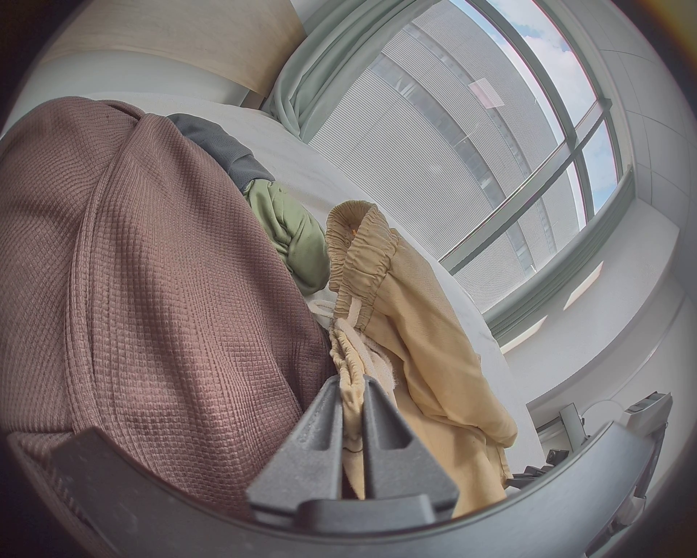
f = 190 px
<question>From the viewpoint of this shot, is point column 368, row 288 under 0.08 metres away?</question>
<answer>no</answer>
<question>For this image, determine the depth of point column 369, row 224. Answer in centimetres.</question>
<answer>12.7</answer>
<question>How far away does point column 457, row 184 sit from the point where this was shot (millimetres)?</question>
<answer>1075</answer>
